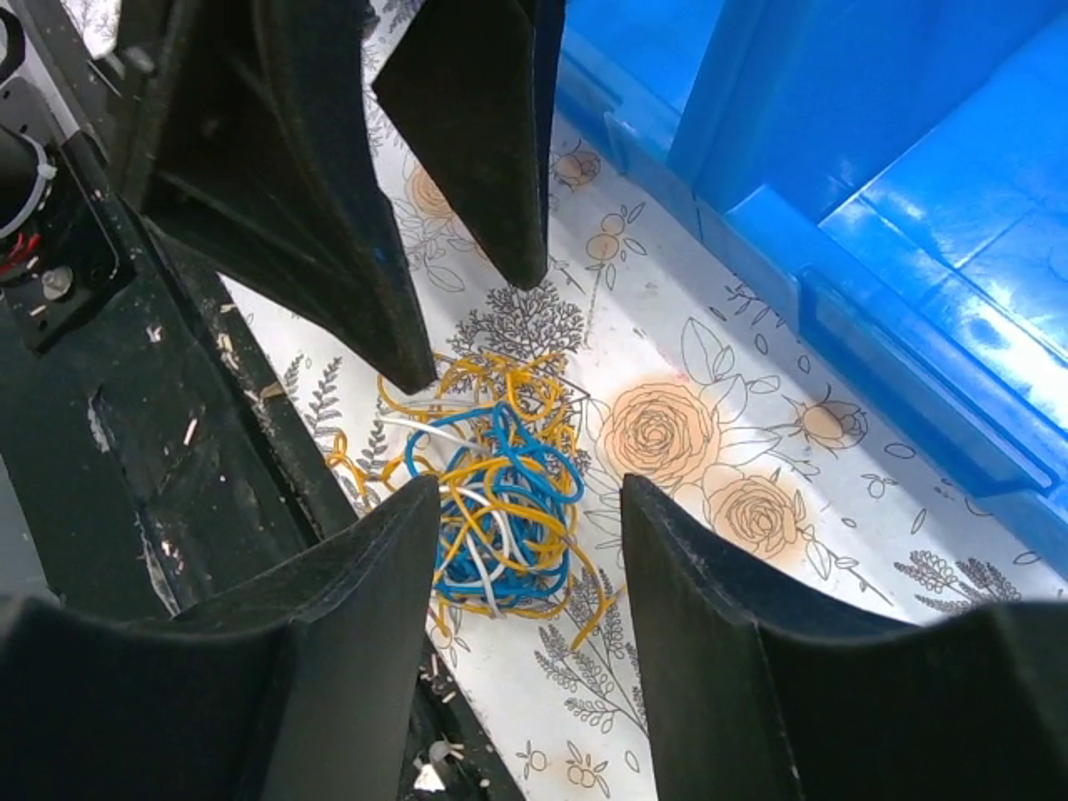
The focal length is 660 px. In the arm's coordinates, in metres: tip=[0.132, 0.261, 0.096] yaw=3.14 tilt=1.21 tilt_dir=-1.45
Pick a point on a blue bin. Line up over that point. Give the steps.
Blue bin: pixel (865, 154)
Where the gripper would land: (607, 535)
Offset right in the picture ≈ 0.093 m
Offset up in the picture ≈ 0.112 m
Picture right, in the arm's axes = (cos(yaw), sin(yaw)) = (cos(3.14), sin(3.14)) = (-1.000, 0.002)
Picture up, in the arm's axes = (-sin(yaw), cos(yaw)) = (-0.002, -1.000)
Move = offset right · picture right + offset up · picture up = 0.093 · (-1.000, 0.002) + 0.112 · (-0.002, -1.000) = (-0.093, -0.112) m
Goal = tip + move = (0.132, 0.261) + (-0.093, -0.112) = (0.039, 0.149) m
Distance to move = √((-0.093)² + (-0.112)²) = 0.146 m
Lined up already (within 0.02 m)? 0.146 ≥ 0.02, so no
